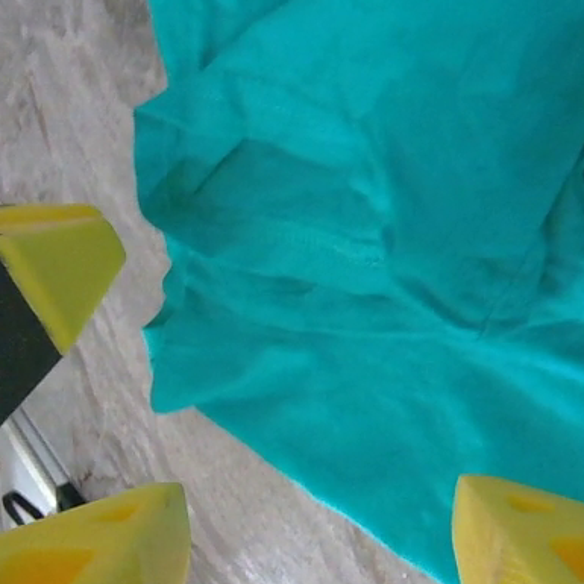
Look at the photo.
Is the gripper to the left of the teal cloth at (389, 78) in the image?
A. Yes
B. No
A. Yes
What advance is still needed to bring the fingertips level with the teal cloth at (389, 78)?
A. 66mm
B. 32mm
A. 66mm
